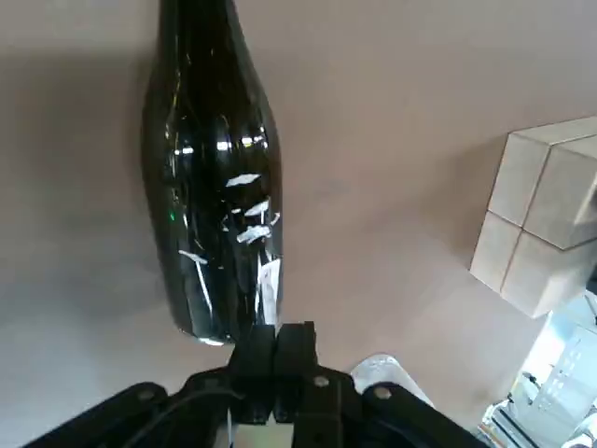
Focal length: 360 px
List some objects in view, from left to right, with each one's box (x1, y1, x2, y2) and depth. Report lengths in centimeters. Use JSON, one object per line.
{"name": "dark glass bottle", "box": [142, 0, 282, 343], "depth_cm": 19.0}
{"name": "clear plastic object", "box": [350, 354, 435, 407], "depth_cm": 48.5}

